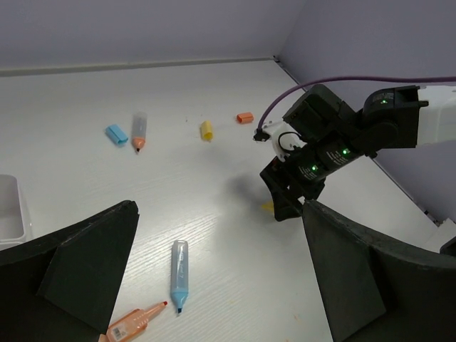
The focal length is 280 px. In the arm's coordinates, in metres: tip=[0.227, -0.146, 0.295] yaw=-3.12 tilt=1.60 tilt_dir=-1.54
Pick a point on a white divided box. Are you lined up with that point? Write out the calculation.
White divided box: at (15, 216)
Spot straight below the gripper: (152, 325)
Gap right in the image ~ -0.208 m
Gap up in the image ~ 0.118 m
Image right, in the arm's axes = (cos(yaw), sin(yaw)) = (cos(-3.12), sin(-3.12)) = (-1.000, -0.022)
Image up, in the arm's axes = (-sin(yaw), cos(yaw)) = (0.022, -1.000)
Move = gap right * image right + gap up * image up = -0.208 * (-1.000, -0.022) + 0.118 * (0.022, -1.000) = (0.211, -0.113) m
Goal = tip + move = (0.227, -0.146) + (0.211, -0.113) = (0.438, -0.259) m
Length of the move = sqrt(0.211**2 + (-0.113)**2) = 0.239 m
Lined up (within 0.02 m)? 0.239 >= 0.02, so no
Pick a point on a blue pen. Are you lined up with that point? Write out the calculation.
Blue pen: at (179, 258)
Spot straight below the gripper: (152, 325)
Gap right in the image ~ 0.023 m
Gap up in the image ~ 0.090 m
Image right, in the arm's axes = (cos(yaw), sin(yaw)) = (cos(-3.12), sin(-3.12)) = (-1.000, -0.022)
Image up, in the arm's axes = (-sin(yaw), cos(yaw)) = (0.022, -1.000)
Move = gap right * image right + gap up * image up = 0.023 * (-1.000, -0.022) + 0.090 * (0.022, -1.000) = (-0.021, -0.091) m
Goal = tip + move = (0.227, -0.146) + (-0.021, -0.091) = (0.206, -0.237) m
Length of the move = sqrt((-0.021)**2 + (-0.091)**2) = 0.093 m
Lined up (within 0.02 m)? 0.093 >= 0.02, so no
